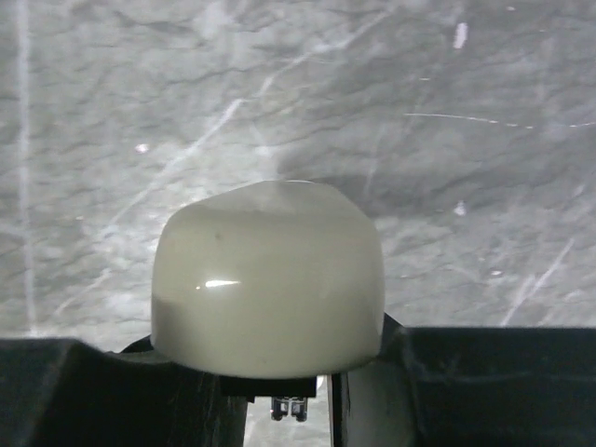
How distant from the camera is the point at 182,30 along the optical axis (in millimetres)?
147

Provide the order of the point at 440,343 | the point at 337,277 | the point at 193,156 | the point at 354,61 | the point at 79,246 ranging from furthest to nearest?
the point at 79,246 → the point at 193,156 → the point at 354,61 → the point at 337,277 → the point at 440,343

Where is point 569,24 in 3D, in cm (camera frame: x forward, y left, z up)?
(13.5, -9.4, 6.9)

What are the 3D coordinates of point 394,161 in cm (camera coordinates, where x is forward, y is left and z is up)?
(16.1, -3.9, 2.5)

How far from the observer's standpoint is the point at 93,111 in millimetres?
163

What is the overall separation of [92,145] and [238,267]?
13.4 cm

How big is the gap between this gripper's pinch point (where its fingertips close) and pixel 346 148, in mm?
53

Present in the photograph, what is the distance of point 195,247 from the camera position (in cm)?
7.0

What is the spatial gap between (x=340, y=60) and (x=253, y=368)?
4.63 inches

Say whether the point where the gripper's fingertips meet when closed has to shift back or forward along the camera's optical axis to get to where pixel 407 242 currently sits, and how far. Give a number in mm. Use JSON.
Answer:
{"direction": "forward", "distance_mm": 27}

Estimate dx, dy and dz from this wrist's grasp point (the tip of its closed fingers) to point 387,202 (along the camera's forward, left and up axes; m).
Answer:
(0.020, -0.039, 0.027)

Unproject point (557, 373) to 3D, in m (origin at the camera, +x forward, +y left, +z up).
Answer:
(0.031, -0.021, -0.012)

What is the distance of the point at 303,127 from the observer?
15.9 centimetres

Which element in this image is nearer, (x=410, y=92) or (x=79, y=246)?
(x=410, y=92)

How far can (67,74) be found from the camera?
15.8 centimetres

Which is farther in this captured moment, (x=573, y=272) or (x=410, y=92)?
(x=573, y=272)

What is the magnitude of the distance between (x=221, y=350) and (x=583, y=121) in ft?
0.52

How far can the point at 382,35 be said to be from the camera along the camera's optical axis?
14.2cm

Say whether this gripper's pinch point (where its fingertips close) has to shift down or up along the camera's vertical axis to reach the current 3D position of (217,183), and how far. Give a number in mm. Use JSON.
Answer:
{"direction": "up", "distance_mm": 35}

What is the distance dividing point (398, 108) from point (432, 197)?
0.04 m

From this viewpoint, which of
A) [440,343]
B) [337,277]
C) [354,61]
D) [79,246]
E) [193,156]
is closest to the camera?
[440,343]

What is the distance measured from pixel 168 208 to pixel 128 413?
0.14m

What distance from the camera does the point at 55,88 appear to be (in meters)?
0.16

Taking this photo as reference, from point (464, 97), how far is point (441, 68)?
0.01 metres

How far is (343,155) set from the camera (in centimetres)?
16.2

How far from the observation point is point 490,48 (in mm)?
141

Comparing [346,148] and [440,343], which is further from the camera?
[346,148]
